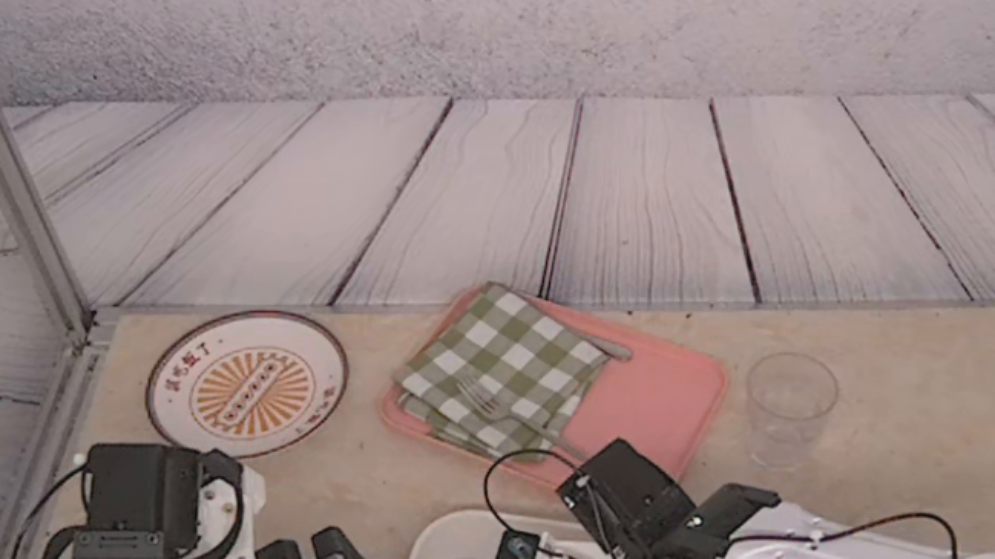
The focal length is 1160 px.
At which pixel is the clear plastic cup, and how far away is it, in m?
(787, 392), 1.118 m
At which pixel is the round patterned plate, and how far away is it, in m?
(250, 380), 1.175 m
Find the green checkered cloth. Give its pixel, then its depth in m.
(503, 372), 1.160 m
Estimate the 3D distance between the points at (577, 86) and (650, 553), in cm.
52.0
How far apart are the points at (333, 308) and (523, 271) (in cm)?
21.4
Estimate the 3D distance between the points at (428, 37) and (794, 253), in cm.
44.4
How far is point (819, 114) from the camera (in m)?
1.093
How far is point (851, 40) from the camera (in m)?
1.038
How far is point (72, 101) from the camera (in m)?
1.075
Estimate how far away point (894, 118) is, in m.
1.105
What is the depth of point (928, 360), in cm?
119.8
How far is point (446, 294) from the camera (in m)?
1.247
